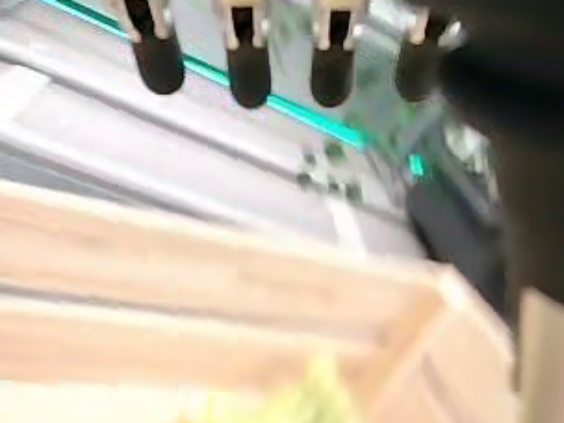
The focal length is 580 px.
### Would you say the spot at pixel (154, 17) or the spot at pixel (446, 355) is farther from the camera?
The spot at pixel (446, 355).

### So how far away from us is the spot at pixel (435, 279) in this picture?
377 mm.

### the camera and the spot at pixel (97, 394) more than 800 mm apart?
Nope.

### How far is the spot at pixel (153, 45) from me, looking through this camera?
169 mm.

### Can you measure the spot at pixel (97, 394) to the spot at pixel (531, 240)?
297 mm.

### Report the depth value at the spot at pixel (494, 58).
69 mm.

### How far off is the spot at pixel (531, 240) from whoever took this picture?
79 mm.

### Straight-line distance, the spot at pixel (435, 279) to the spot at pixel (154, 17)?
271 mm.

